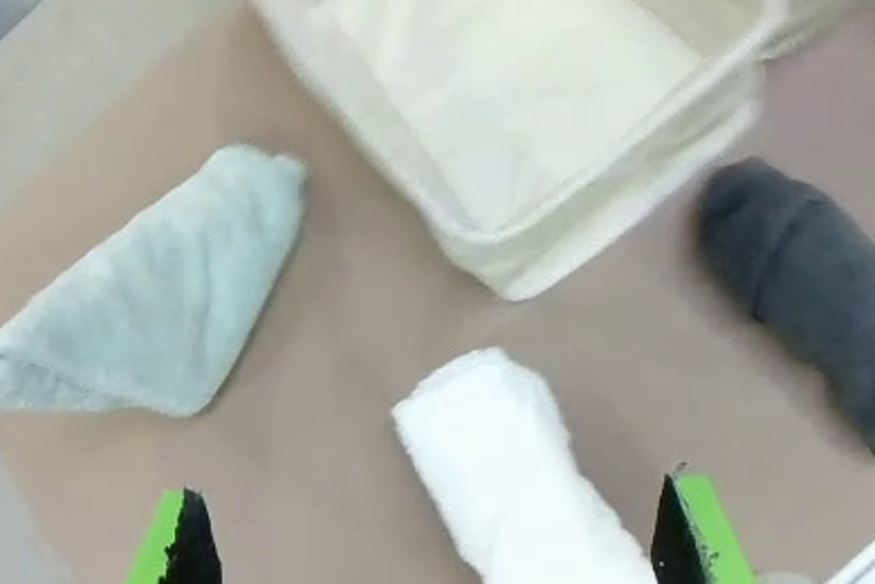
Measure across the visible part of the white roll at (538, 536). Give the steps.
Physical span ≈ 8.2 cm
Edges: (475, 568), (605, 503)
Span in pixels = sqrt((605 - 475)^2 + (568 - 503)^2) = 145 px
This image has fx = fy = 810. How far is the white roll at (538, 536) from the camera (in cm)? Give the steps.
Distance from the camera = focal length * physical span / span in pixels = 810 * 8.2 / 145 = 45.8 cm
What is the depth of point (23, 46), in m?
1.72
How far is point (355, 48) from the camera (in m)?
0.55
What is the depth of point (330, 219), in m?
0.55
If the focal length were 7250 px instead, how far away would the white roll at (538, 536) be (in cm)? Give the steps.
Distance from the camera = focal length * physical span / span in pixels = 7250 * 8.2 / 145 = 410.0 cm
